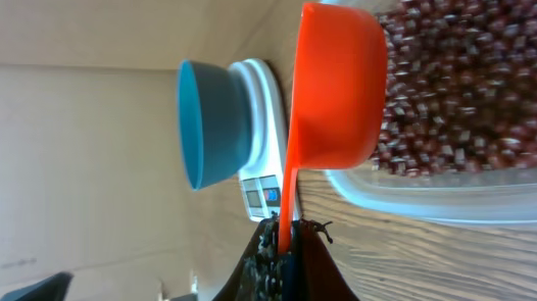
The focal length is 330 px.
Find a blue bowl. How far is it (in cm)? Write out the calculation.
Location: (212, 100)
Edge pixels: (210, 66), (219, 181)
Span in pixels = sqrt((219 - 210)**2 + (181 - 66)**2) = 115 px
Real span ~ 13.7 cm
Distance from the camera = focal length * real span / span in pixels = 330 * 13.7 / 115 = 39.3 cm
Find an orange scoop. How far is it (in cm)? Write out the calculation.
Location: (340, 67)
Edge pixels: (290, 127), (376, 136)
Span in pixels = sqrt((376 - 290)**2 + (136 - 127)**2) = 86 px
Real span ~ 2.8 cm
Distance from the camera = focal length * real span / span in pixels = 330 * 2.8 / 86 = 10.7 cm
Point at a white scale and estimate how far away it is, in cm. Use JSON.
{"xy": [262, 169], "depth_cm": 42.0}
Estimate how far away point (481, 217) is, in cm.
11.4
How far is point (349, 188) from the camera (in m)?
0.17
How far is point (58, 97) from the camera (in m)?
0.99
